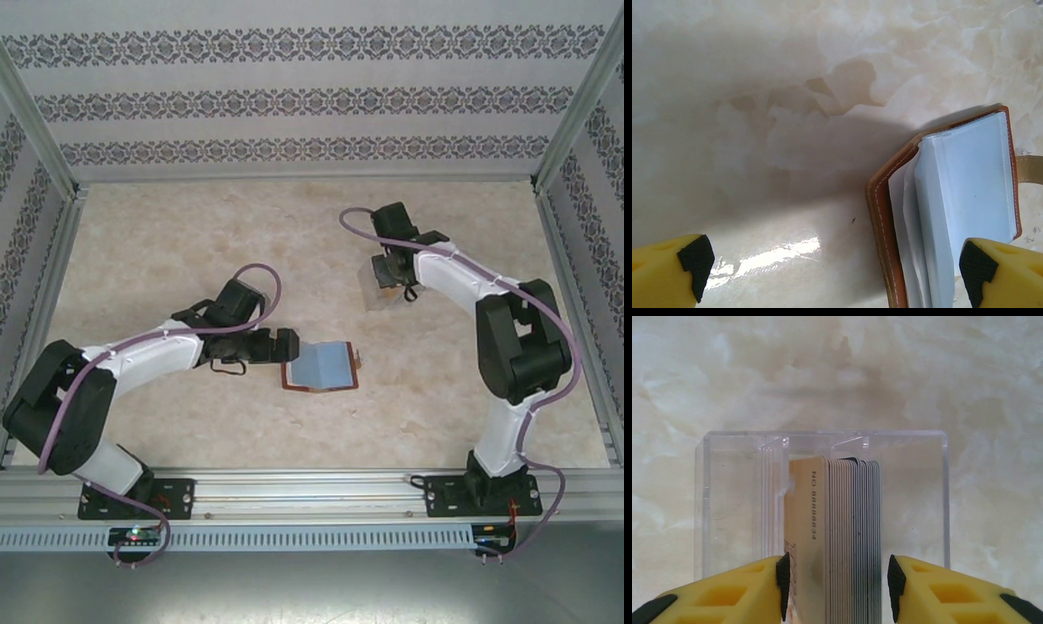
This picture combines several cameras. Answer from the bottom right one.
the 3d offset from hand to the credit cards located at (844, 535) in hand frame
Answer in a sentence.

It needs 2 millimetres right, 13 millimetres up and 3 millimetres forward.

